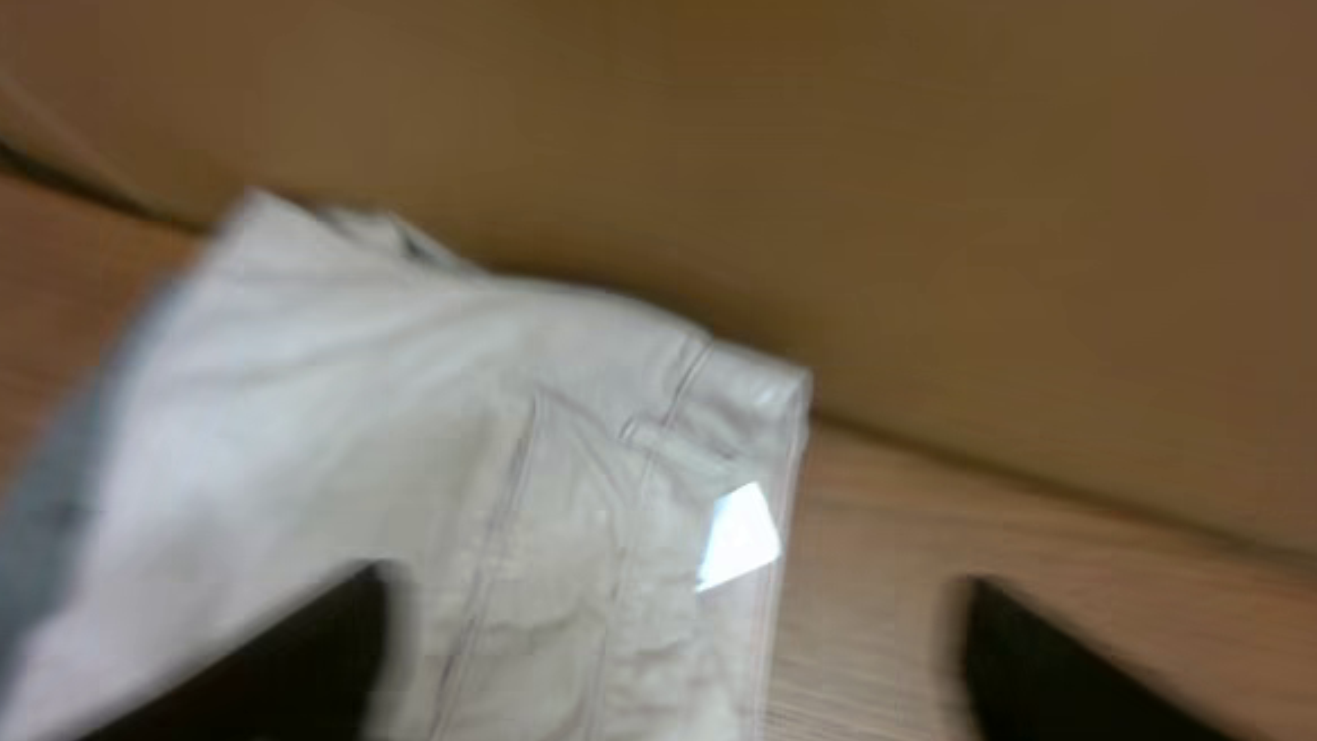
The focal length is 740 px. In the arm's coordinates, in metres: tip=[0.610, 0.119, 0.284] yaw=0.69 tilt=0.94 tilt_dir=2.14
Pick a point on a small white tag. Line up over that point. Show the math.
Small white tag: pixel (746, 545)
Where the gripper would land: (581, 679)
Offset right in the image ≈ 0.070 m
Offset up in the image ≈ 0.056 m
Image right, in the arm's axes = (cos(yaw), sin(yaw)) = (cos(0.69), sin(0.69)) = (0.771, 0.637)
Image up, in the arm's axes = (-sin(yaw), cos(yaw)) = (-0.637, 0.771)
Move = offset right * image right + offset up * image up = 0.070 * (0.771, 0.637) + 0.056 * (-0.637, 0.771) = (0.018, 0.088) m
New position = tip + move = (0.610, 0.119) + (0.018, 0.088) = (0.628, 0.207) m
Length of the move = sqrt(0.018^2 + 0.088^2) = 0.090 m
Lined up to begin with (within 0.02 m)? 0.090 >= 0.02, so no
